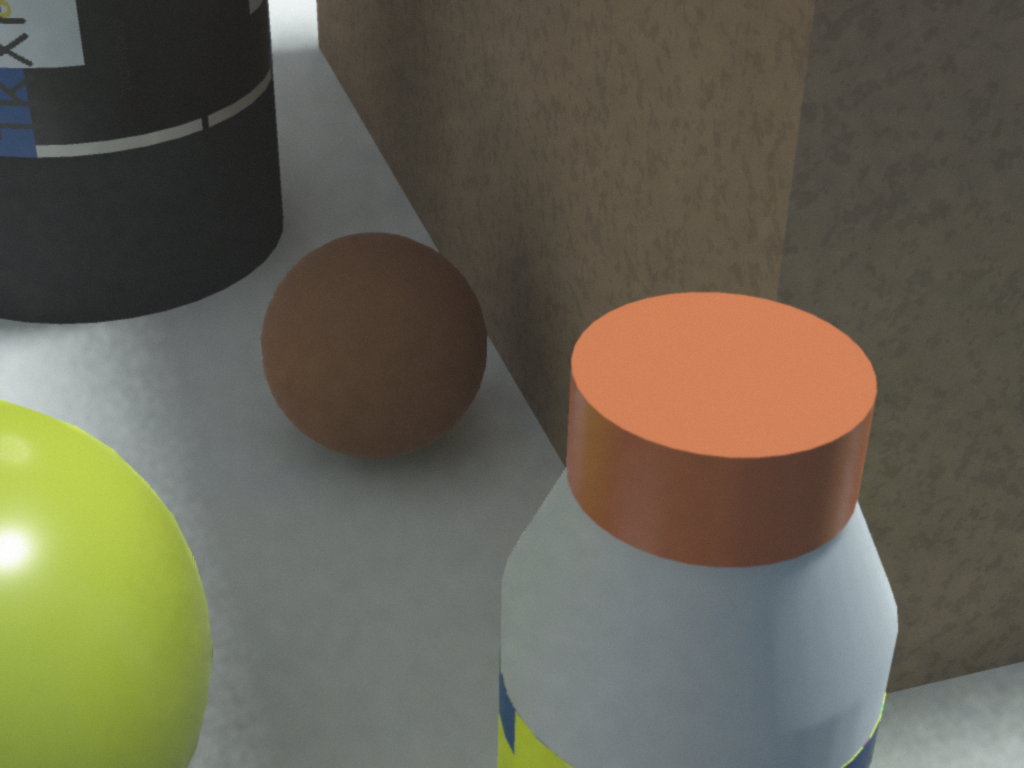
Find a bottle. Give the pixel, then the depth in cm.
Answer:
(702, 552), 14.8 cm

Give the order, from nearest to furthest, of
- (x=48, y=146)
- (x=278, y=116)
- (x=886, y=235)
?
1. (x=886, y=235)
2. (x=48, y=146)
3. (x=278, y=116)

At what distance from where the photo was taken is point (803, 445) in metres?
0.143

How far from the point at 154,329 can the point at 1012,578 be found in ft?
0.618

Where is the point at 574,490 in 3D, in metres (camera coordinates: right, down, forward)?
(0.006, 0.011, 0.156)

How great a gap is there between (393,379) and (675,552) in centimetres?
13.3

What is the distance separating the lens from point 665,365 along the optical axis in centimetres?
15.4

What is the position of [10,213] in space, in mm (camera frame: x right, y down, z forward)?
(-105, -36, 326)

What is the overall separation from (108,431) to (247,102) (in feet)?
0.269

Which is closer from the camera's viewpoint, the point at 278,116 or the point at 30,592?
the point at 30,592

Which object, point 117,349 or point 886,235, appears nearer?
point 886,235

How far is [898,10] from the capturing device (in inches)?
7.16

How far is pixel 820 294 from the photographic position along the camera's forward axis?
20.1 centimetres

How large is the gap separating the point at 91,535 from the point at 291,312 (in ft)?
0.319

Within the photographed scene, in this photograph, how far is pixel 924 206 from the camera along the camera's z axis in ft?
0.652

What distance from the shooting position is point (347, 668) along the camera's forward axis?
253 mm

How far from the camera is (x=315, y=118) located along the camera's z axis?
43.5cm

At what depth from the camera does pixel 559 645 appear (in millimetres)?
157
